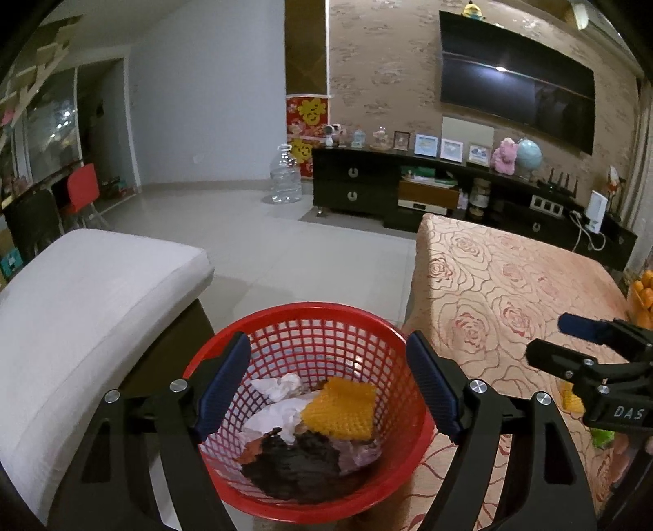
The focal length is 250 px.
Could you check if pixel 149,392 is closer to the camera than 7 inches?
No.
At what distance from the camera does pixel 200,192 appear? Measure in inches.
Close to 84.8 inches.
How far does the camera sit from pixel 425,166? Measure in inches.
46.9 inches.
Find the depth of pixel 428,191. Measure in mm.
1291 millimetres from the camera.
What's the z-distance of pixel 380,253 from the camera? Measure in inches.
Approximately 48.1 inches.
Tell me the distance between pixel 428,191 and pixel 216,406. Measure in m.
I get 1.450 metres.
